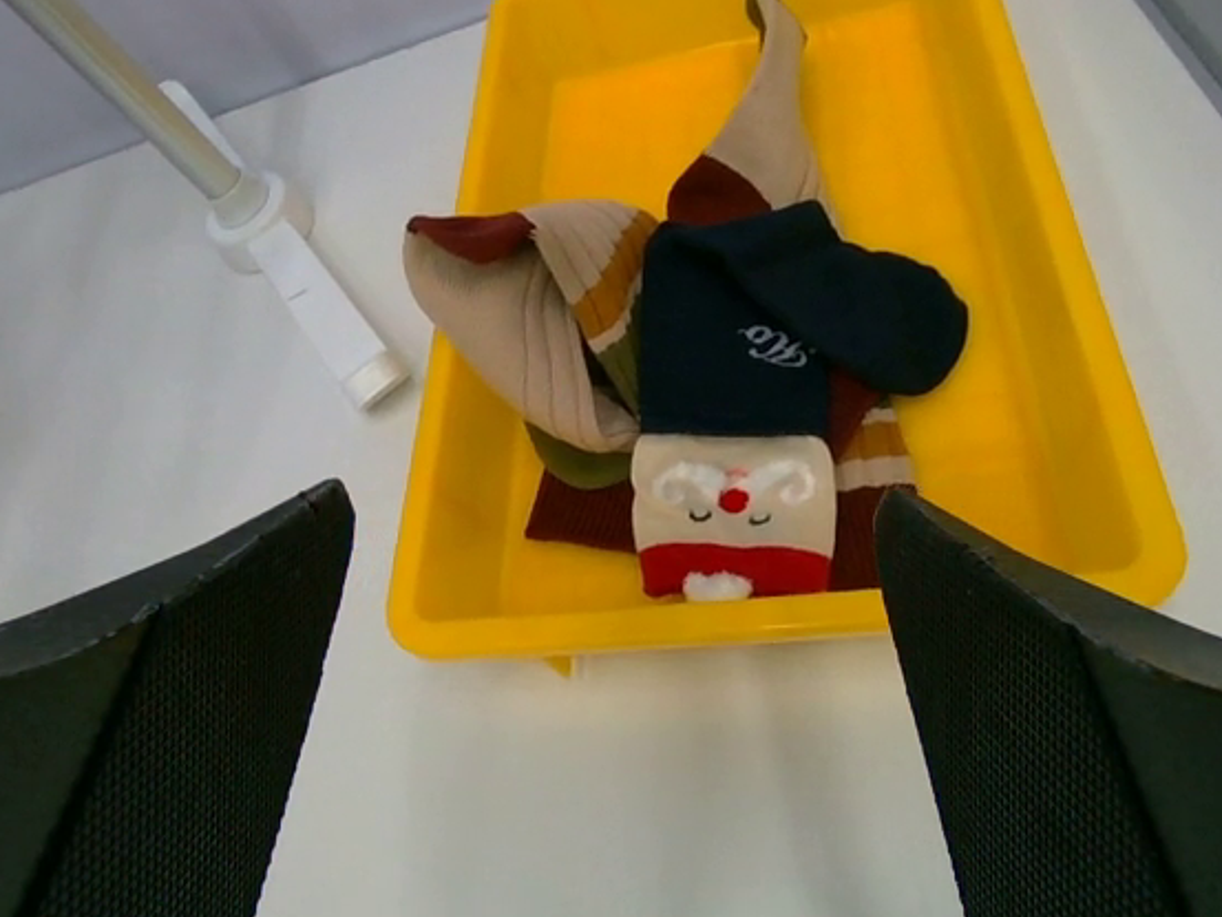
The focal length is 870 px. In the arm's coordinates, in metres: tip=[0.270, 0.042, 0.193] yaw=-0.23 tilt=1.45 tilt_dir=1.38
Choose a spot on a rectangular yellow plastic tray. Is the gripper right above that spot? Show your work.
Rectangular yellow plastic tray: at (619, 58)
Spot straight below the gripper: (782, 731)
Offset right in the image ≈ -0.058 m
Offset up in the image ≈ 0.370 m
Image right, in the arm's axes = (cos(yaw), sin(yaw)) = (cos(-0.23), sin(-0.23)) = (0.974, -0.228)
Image up, in the arm's axes = (-sin(yaw), cos(yaw)) = (0.228, 0.974)
Move = offset right × image right + offset up × image up = -0.058 × (0.974, -0.228) + 0.370 × (0.228, 0.974) = (0.028, 0.374) m
New position = tip + move = (0.270, 0.042) + (0.028, 0.374) = (0.298, 0.416) m
Length of the move = √(0.028² + 0.374²) = 0.375 m
Lined up (within 0.02 m)? 0.375 ≥ 0.02, so no
